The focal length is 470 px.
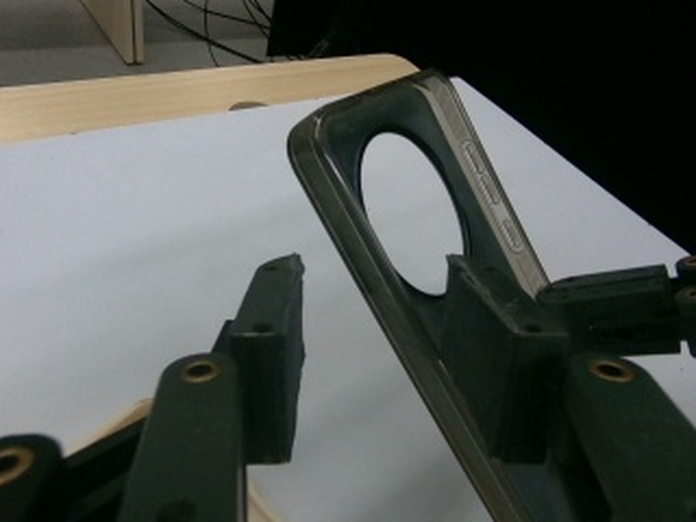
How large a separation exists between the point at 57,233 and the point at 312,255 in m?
0.144

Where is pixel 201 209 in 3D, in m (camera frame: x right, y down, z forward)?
(-0.093, -0.032, 0.296)

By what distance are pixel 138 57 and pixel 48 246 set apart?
1582 millimetres

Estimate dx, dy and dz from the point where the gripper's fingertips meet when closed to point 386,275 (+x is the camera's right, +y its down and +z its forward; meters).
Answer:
(0.003, -0.004, 0.006)

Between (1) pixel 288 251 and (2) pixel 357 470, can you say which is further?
(1) pixel 288 251

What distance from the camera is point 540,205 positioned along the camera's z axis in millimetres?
402

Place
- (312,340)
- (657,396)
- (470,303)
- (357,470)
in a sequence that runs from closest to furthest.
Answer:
(657,396) → (470,303) → (357,470) → (312,340)

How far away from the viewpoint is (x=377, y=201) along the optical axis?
349 mm

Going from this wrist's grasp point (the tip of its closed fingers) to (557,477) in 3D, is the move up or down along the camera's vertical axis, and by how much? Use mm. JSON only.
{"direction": "down", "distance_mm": 25}

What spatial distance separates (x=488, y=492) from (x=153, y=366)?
0.161 m

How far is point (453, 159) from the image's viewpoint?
0.517ft

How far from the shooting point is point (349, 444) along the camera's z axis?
0.222 meters

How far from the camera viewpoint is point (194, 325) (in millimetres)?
241

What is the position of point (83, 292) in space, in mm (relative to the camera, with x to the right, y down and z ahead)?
(-134, 16, 235)

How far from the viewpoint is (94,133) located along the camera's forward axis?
0.315m

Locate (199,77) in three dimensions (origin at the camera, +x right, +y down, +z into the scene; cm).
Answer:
(-13.8, -17.1, 43.4)

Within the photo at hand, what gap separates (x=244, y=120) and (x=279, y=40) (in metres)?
1.216

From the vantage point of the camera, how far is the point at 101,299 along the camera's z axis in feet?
0.774

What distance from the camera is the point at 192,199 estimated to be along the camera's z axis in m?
0.300

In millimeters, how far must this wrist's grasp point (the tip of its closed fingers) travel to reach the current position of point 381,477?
138

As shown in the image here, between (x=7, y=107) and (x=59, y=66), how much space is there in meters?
1.442

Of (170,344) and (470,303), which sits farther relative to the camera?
(170,344)

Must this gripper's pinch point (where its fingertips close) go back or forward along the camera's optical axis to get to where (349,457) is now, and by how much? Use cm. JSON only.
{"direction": "forward", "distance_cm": 10.4}

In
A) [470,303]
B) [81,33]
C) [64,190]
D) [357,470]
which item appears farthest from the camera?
[81,33]

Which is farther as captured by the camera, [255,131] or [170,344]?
[255,131]

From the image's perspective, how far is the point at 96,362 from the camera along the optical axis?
0.214 m

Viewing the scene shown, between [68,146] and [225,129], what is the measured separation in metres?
0.108
